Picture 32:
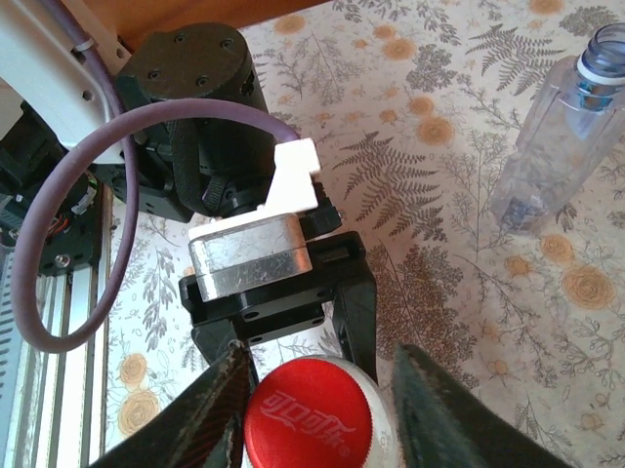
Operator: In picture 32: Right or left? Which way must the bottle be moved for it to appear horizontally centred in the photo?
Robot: left
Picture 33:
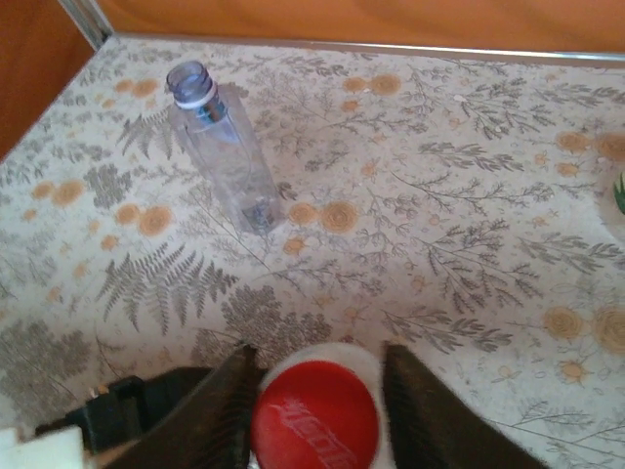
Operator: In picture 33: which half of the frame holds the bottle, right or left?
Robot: left
